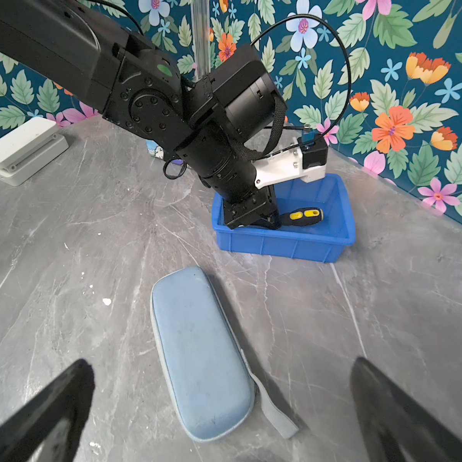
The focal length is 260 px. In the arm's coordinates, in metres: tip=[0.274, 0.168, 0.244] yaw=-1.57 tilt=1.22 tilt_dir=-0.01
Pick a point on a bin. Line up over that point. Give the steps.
Bin: pixel (292, 243)
Going straight down, the gripper lands at: (211, 438)
Offset right in the picture ~ 0.117 m
Offset up in the picture ~ 0.206 m
Picture right, in the arm's axes = (cos(yaw), sin(yaw)) = (cos(-1.57), sin(-1.57)) = (0.001, -1.000)
Picture up, in the arm's axes = (-sin(yaw), cos(yaw)) = (1.000, 0.001)
Move = offset right * picture right + offset up * picture up = 0.117 * (0.001, -1.000) + 0.206 * (1.000, 0.001) = (0.206, -0.117) m
Goal = tip + move = (0.274, 0.168) + (0.206, -0.117) = (0.480, 0.051) m
Distance to move = sqrt(0.206**2 + (-0.117)**2) = 0.237 m
Lined up before moving (within 0.02 m)? 0.237 >= 0.02, so no
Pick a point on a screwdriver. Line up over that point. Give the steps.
Screwdriver: pixel (303, 216)
Going straight down, the gripper lands at: (211, 438)
Offset right in the picture ~ 0.138 m
Offset up in the picture ~ 0.243 m
Picture right, in the arm's axes = (cos(yaw), sin(yaw)) = (cos(-1.57), sin(-1.57)) = (0.001, -1.000)
Picture up, in the arm's axes = (-sin(yaw), cos(yaw)) = (1.000, 0.001)
Move = offset right * picture right + offset up * picture up = 0.138 * (0.001, -1.000) + 0.243 * (1.000, 0.001) = (0.243, -0.138) m
Goal = tip + move = (0.274, 0.168) + (0.243, -0.138) = (0.517, 0.030) m
Distance to move = sqrt(0.243**2 + (-0.138)**2) = 0.279 m
Lined up before moving (within 0.02 m)? 0.279 >= 0.02, so no
